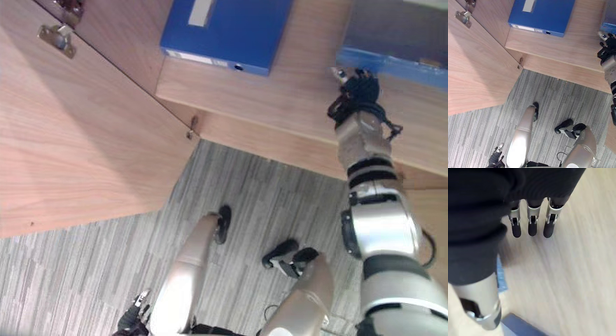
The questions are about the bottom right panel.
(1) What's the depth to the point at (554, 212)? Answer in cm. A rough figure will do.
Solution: Roughly 11 centimetres.
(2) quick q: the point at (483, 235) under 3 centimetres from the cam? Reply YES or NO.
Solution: NO
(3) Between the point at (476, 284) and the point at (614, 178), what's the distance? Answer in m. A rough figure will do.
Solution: I'd say 0.13 metres.
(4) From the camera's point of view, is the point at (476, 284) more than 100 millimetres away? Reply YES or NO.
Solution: NO
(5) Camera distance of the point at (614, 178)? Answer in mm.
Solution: 87 millimetres.
